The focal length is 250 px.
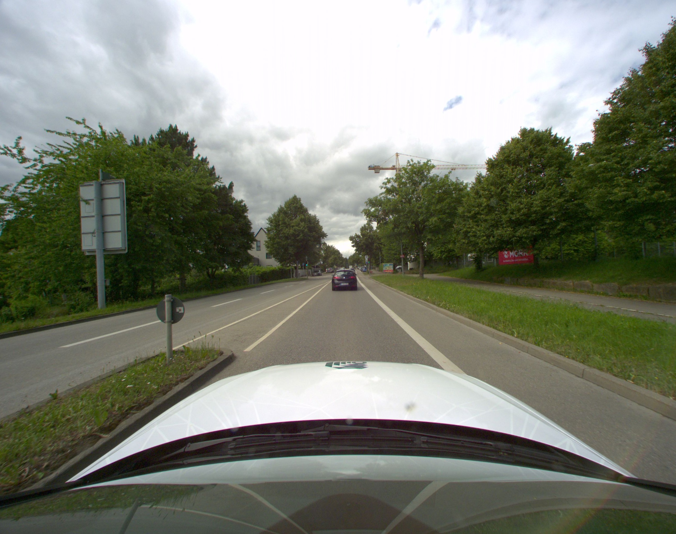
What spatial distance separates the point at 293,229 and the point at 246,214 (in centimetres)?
770

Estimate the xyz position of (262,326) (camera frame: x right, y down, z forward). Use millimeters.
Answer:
(-2111, 1583, 6635)

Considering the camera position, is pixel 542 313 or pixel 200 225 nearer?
pixel 542 313

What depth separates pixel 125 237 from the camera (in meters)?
12.1

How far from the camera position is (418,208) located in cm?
2118

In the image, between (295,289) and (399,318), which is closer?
(399,318)

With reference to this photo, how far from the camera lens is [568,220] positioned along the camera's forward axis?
54.7 feet

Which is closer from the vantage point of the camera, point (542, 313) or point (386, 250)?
point (542, 313)

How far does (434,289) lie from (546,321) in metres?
6.47

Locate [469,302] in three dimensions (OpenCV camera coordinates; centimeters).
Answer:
(418, 121, 837)

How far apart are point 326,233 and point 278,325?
3460cm

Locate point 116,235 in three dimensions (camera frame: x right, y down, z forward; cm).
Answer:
(-1068, -138, 1195)

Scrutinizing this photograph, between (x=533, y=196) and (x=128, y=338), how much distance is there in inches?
797

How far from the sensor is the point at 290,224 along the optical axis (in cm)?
3672

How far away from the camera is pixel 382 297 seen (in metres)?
12.5

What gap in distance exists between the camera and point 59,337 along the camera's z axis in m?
6.80

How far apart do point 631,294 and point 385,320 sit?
40.2ft

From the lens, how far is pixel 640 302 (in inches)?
386

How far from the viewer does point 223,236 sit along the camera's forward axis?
26.2 metres

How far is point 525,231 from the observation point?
1539cm

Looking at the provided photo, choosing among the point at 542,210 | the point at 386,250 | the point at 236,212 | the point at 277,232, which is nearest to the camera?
the point at 542,210

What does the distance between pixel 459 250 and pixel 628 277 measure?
55.6 ft

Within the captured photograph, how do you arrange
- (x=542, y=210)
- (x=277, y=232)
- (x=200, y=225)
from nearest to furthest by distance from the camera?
(x=542, y=210) → (x=200, y=225) → (x=277, y=232)
